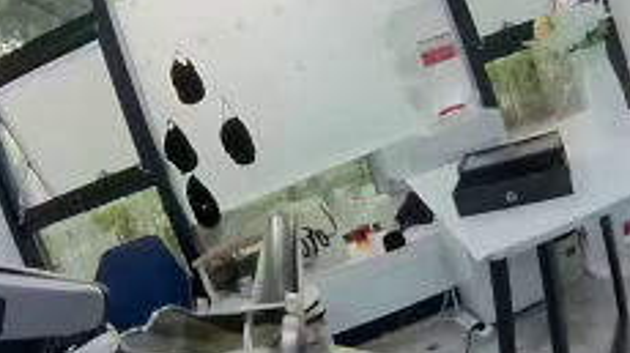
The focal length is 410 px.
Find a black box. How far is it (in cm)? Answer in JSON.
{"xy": [532, 171], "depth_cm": 75.3}
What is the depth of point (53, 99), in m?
2.08
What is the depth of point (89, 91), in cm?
207.4
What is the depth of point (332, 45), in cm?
207.6
